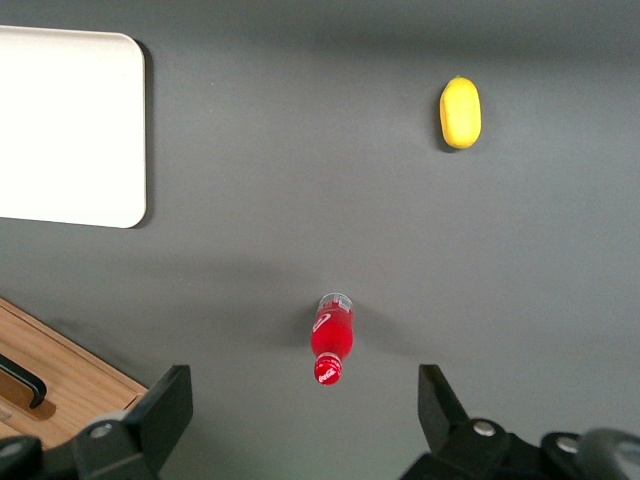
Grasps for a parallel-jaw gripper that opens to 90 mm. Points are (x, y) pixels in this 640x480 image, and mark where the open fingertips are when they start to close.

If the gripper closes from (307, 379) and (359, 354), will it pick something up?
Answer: Yes

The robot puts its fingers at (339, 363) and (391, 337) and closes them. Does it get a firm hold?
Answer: No

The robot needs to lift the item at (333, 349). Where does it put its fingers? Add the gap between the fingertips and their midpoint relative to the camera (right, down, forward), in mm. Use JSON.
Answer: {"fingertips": [[303, 346], [357, 361]], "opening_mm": 59, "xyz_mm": [6, 120, 408]}

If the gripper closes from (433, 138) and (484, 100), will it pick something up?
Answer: Yes

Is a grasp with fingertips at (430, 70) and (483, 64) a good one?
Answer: No

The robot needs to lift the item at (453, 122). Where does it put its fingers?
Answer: [[430, 115], [483, 113]]

